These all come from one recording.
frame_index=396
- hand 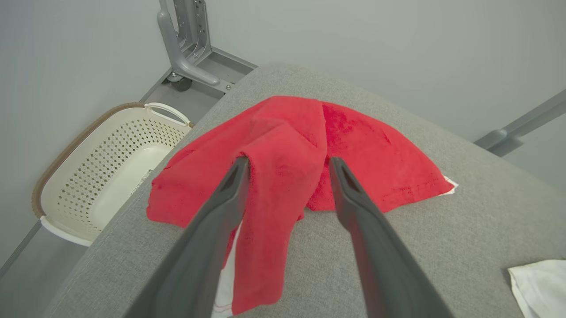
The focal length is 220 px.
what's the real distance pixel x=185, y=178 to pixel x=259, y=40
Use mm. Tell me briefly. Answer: That's roughly 593 millimeters.
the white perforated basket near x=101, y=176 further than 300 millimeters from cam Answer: Yes.
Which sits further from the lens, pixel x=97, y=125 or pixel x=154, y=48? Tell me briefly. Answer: pixel x=154, y=48
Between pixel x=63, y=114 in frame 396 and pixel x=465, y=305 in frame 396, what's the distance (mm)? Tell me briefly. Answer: About 705 millimeters.
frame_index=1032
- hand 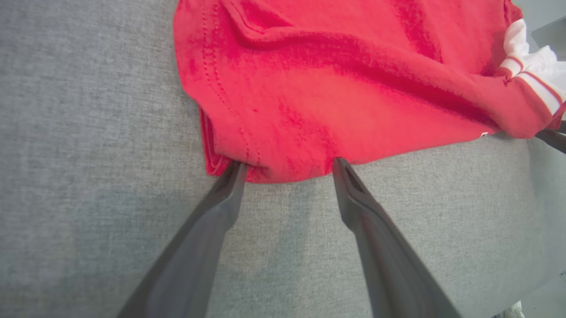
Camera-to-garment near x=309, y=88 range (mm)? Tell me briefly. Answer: Close to 124 millimeters.
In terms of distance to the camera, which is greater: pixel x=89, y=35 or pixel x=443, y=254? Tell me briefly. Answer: Pixel x=443, y=254 is the more distant one.
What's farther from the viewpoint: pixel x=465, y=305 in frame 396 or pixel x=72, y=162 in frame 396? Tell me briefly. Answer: It's pixel x=72, y=162 in frame 396.
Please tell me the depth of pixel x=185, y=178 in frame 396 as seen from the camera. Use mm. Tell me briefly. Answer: 194 millimeters or so.
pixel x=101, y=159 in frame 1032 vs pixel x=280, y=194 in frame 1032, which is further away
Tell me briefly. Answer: pixel x=280, y=194 in frame 1032
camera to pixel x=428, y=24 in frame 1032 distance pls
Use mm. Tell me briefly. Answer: Estimated at 160 millimeters.
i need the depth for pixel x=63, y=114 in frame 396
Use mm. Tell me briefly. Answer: Approximately 423 millimeters.
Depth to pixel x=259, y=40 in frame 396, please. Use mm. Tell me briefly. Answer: Approximately 658 millimeters.
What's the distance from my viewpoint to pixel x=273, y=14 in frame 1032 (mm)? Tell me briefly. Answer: About 114 millimeters.
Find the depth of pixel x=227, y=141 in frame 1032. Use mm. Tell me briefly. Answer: Looks like 97 millimeters.
